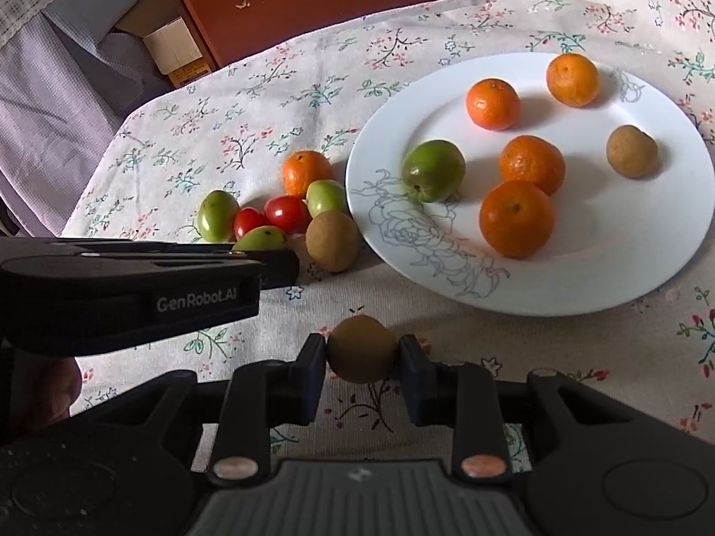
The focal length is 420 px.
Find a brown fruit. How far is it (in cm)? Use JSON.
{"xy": [363, 347], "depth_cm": 13.1}
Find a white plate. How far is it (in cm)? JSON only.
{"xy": [647, 261], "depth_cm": 14.8}
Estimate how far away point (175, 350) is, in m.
0.210
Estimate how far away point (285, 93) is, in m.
0.346
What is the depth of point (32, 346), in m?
0.077
